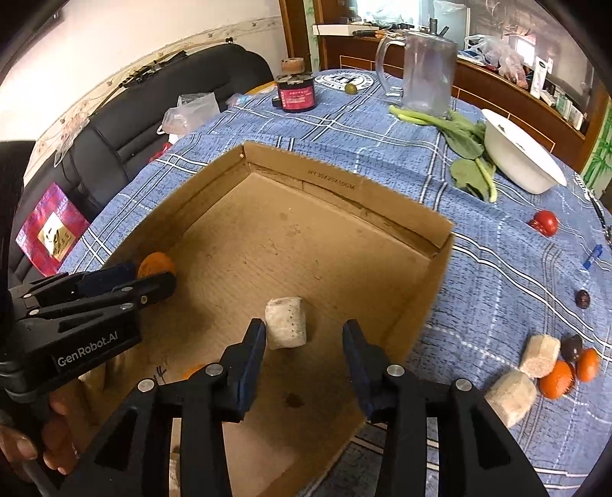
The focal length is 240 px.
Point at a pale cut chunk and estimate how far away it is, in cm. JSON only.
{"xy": [286, 323], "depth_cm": 12.0}
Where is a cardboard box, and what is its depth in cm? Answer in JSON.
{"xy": [436, 275], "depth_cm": 12.6}
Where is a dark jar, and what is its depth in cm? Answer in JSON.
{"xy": [297, 94], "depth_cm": 28.5}
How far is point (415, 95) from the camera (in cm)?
25.3
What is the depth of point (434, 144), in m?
0.233
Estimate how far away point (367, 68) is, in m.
0.721
